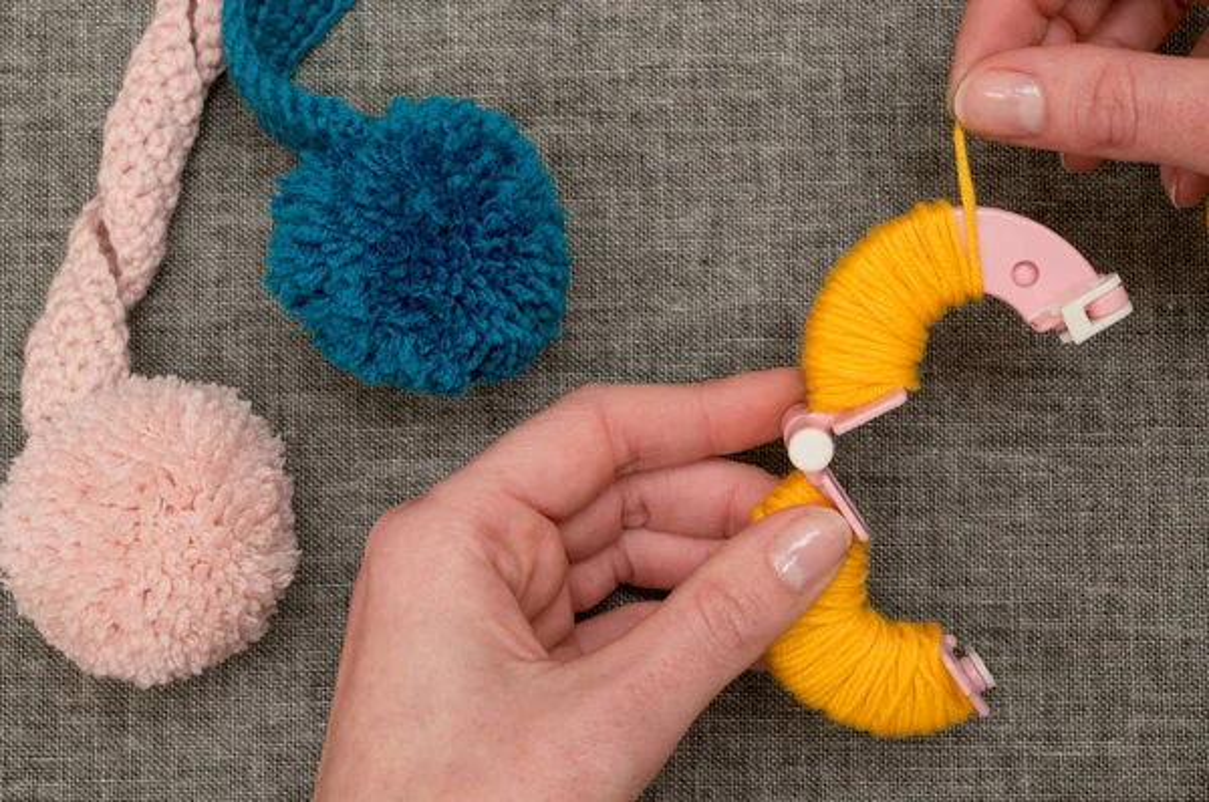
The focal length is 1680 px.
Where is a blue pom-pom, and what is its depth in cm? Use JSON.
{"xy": [422, 250], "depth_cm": 35.5}
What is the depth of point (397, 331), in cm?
36.0
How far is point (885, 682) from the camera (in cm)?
35.8
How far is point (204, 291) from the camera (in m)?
0.400
